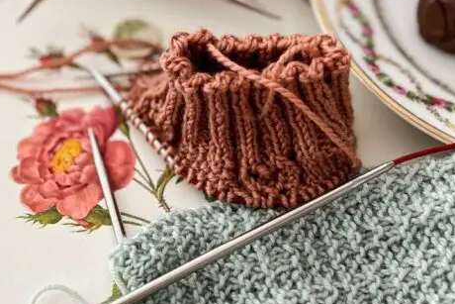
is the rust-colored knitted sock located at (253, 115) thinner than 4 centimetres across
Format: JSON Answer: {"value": false}
